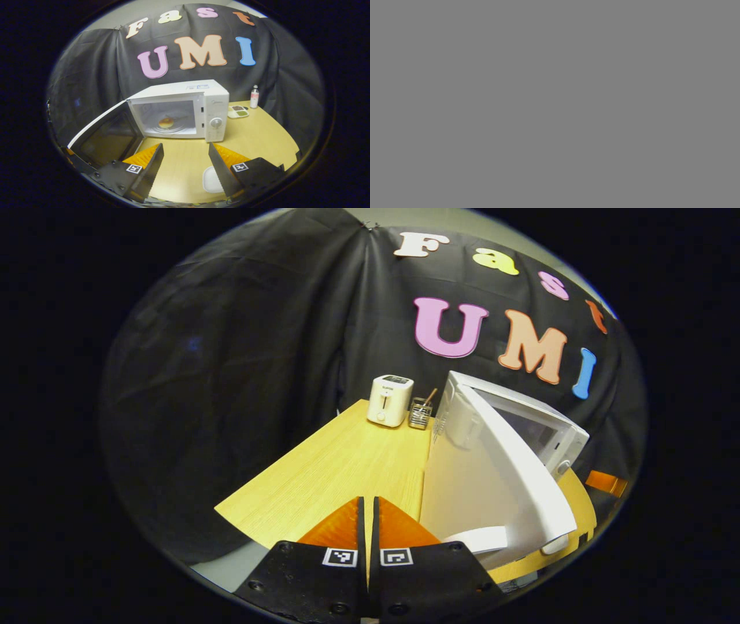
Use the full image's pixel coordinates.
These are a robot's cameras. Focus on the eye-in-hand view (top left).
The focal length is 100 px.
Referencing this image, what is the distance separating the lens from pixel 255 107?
549mm

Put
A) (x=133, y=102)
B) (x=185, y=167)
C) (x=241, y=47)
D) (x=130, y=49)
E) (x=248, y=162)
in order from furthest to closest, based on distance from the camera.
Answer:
(x=130, y=49)
(x=241, y=47)
(x=133, y=102)
(x=185, y=167)
(x=248, y=162)

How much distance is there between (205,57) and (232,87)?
35.4 cm

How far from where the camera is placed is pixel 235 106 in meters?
0.643

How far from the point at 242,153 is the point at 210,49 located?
77.0 cm

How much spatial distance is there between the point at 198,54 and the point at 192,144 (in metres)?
0.684

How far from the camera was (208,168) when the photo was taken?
25.2 centimetres

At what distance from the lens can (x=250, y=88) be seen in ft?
2.120

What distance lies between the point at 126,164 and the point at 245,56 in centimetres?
89.8

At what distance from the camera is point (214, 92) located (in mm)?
292

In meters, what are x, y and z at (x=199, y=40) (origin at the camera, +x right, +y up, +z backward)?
(0.114, 0.577, -0.537)

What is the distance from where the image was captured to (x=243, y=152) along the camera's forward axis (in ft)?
0.906

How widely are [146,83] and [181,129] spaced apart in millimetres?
588

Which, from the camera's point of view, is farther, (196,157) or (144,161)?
(196,157)

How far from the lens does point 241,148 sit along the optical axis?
0.988 feet

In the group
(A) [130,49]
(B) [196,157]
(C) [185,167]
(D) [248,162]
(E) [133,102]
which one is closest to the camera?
(D) [248,162]

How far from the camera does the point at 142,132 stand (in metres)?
0.445

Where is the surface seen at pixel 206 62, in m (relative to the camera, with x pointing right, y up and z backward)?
(0.162, 0.379, -0.623)

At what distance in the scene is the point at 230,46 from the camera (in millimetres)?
516

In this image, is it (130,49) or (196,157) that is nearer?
(196,157)

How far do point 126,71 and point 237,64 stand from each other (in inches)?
38.73

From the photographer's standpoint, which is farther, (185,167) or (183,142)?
(183,142)

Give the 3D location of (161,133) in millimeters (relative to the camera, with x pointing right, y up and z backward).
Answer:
(-123, -157, -442)
